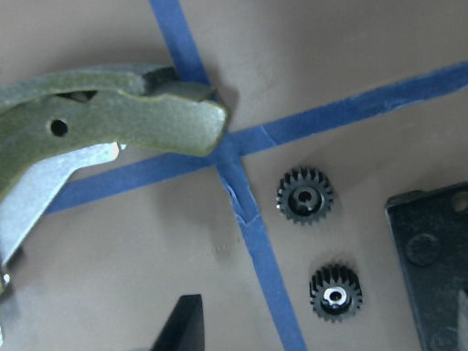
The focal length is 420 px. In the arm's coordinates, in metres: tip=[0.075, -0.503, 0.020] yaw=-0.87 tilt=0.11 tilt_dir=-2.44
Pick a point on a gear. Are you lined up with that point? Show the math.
Gear: pixel (334, 292)
Where the gripper would land: (325, 280)
Gap right in the image ≈ 0.003 m
Gap up in the image ≈ -0.005 m
Image right, in the arm's axes = (cos(yaw), sin(yaw)) = (cos(-0.87), sin(-0.87)) = (0.645, -0.764)
Image up, in the arm's axes = (-sin(yaw), cos(yaw)) = (0.764, 0.645)
Move = gap right · image right + gap up · image up = 0.003 · (0.645, -0.764) + (-0.005) · (0.764, 0.645) = (-0.002, -0.006) m
Target = tip + move = (0.075, -0.503) + (-0.002, -0.006) = (0.073, -0.509) m
Length of the move = √((-0.002)² + (-0.006)²) = 0.006 m
Lined up (within 0.02 m)? 0.006 < 0.02, so yes
